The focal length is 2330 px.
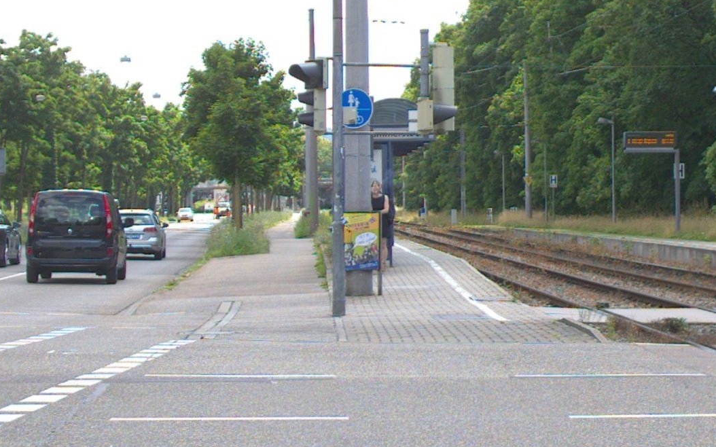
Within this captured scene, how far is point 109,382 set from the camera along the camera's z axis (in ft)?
58.9

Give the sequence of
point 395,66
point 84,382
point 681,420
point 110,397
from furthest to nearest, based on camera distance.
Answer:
point 395,66 > point 84,382 > point 110,397 > point 681,420

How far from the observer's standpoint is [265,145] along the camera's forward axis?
70748 mm

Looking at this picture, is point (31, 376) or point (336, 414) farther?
point (31, 376)

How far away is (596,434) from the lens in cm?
1406

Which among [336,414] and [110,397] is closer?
[336,414]

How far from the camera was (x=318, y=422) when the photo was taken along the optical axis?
14.7 meters

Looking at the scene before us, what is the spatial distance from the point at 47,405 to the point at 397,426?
2.79 metres

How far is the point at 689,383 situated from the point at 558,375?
130cm

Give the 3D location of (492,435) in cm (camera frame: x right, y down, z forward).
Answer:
(81, 127, 1405)

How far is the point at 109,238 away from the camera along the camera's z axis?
4452cm

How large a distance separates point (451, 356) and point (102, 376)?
381 cm

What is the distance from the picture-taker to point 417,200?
42.1 meters

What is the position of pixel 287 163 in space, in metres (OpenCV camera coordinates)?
(-2.22, -1.86, 72.47)

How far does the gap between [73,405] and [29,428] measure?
1.59 meters

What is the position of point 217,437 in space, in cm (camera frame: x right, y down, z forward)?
(-85, 128, 1404)

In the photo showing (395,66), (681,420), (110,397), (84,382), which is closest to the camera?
(681,420)

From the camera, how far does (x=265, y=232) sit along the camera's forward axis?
68.5 metres

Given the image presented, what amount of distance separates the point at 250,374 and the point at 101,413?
3.58 meters

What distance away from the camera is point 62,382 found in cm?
1798

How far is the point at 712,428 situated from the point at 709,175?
2431 inches

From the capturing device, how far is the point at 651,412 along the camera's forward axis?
610 inches
